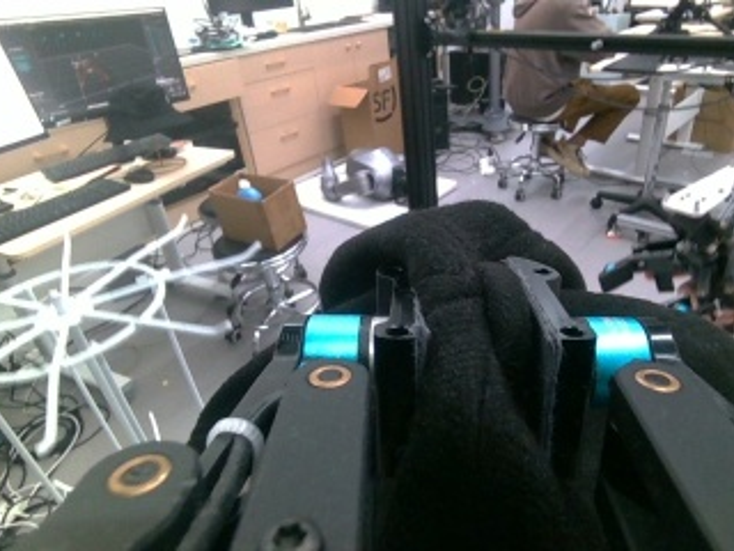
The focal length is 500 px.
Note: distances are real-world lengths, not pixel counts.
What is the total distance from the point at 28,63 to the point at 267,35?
1785 mm

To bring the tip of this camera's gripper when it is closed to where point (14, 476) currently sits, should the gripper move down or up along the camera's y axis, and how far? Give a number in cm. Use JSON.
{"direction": "down", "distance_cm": 58.2}

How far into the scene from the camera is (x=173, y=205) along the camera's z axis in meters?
2.798

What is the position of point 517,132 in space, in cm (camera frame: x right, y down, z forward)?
(110.4, -105.0, 355.4)

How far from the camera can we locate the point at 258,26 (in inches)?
127.57

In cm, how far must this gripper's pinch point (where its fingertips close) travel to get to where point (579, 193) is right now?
286.3

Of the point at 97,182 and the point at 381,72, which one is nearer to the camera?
the point at 97,182

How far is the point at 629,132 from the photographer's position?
338.0cm

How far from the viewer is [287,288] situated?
2.037 meters

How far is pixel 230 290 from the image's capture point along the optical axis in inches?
82.83

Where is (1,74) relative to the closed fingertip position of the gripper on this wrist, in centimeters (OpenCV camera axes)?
(-105.0, -57.6, 139.8)

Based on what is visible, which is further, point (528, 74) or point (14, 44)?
point (528, 74)

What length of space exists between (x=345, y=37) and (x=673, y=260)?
321.1 cm

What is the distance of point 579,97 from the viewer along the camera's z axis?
94.50 inches

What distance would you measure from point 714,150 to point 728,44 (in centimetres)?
250.5

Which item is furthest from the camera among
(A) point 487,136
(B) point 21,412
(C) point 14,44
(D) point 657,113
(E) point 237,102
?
(A) point 487,136

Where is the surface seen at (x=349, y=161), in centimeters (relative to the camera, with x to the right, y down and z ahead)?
(-8.9, -63.9, 282.8)

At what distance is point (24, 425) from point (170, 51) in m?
1.386

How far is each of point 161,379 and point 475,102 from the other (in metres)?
3.169

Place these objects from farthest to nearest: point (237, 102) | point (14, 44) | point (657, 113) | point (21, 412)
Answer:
1. point (237, 102)
2. point (657, 113)
3. point (21, 412)
4. point (14, 44)

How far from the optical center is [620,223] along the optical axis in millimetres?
2195

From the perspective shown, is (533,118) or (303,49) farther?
(303,49)

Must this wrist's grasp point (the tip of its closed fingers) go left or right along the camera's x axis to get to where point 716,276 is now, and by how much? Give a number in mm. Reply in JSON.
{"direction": "right", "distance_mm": 305}

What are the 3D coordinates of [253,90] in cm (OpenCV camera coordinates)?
(-64.5, -106.3, 293.7)

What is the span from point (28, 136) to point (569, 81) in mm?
2196

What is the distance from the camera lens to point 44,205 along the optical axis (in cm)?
153.3

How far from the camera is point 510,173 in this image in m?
2.896
